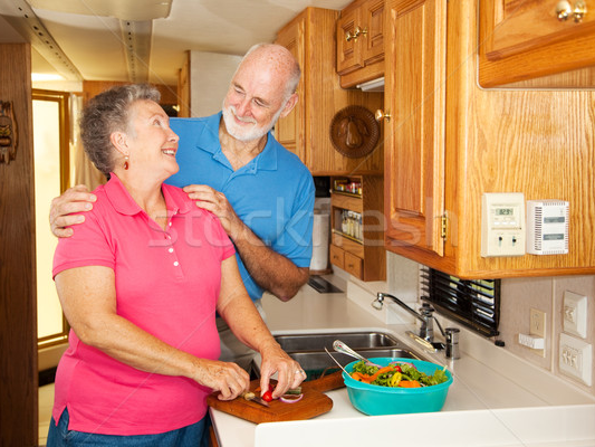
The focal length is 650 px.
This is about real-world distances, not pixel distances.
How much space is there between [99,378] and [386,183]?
2.66ft

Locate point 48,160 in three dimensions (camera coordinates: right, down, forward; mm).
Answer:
(-1783, -452, 4655)

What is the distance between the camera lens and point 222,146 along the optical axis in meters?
1.94

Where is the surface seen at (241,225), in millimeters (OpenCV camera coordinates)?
(-152, 5, 1760)

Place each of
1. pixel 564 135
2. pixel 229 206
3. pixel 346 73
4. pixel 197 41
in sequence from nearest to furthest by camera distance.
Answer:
pixel 564 135 → pixel 229 206 → pixel 346 73 → pixel 197 41

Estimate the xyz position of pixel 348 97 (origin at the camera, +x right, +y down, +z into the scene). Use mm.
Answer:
(197, -481, 2481)

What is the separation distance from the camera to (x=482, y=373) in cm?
175

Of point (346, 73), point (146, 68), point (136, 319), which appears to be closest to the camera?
point (136, 319)

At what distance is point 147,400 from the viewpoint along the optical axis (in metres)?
1.48

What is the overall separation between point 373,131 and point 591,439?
1.41 meters

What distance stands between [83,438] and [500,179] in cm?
106

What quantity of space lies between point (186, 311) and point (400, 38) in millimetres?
796

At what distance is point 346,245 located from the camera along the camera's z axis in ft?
8.87

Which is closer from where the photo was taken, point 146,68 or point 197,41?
point 197,41

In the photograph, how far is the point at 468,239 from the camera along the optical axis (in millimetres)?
1218

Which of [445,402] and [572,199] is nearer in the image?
[572,199]

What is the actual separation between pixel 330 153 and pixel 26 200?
167 centimetres

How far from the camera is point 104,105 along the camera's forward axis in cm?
154

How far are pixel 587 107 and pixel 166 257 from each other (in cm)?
93

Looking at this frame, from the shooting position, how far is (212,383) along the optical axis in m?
1.41

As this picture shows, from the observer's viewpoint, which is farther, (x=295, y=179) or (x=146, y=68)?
(x=146, y=68)

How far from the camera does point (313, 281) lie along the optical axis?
3439 mm

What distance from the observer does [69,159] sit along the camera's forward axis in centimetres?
474
